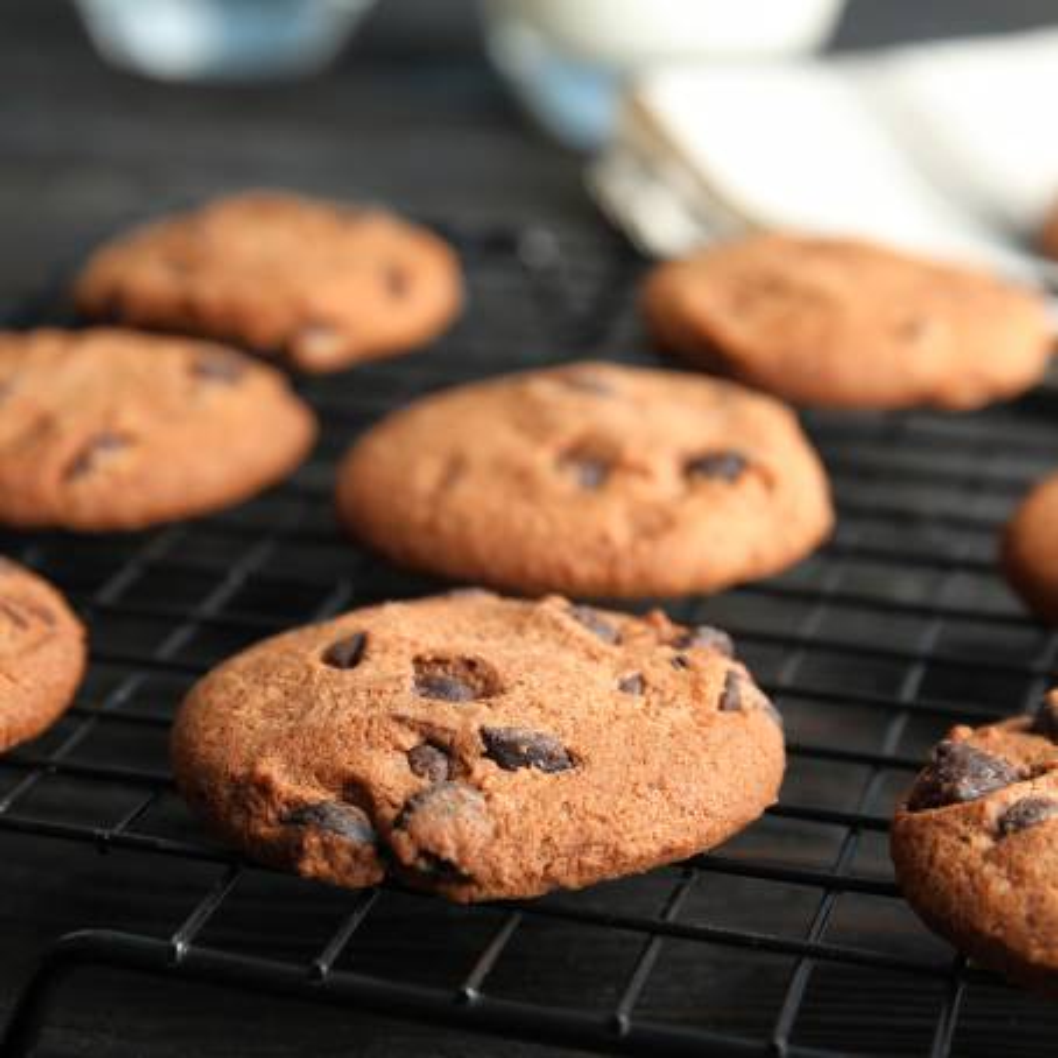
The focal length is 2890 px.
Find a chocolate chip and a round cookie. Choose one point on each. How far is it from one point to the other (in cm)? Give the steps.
Chocolate chip: pixel (958, 777), depth ≈ 30.0 cm
Round cookie: pixel (481, 744), depth ≈ 30.4 cm
Difference in the image plane ≈ 5.0 cm
Depth difference = 30.4 − 30.0 = 0.4 cm
Straight-line distance = √(difference in the image plane² + depth difference²) = √(5.0² + 0.4²) = 5.0 cm
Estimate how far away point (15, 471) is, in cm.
38.2
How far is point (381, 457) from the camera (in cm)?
38.7
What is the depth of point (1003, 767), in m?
0.30
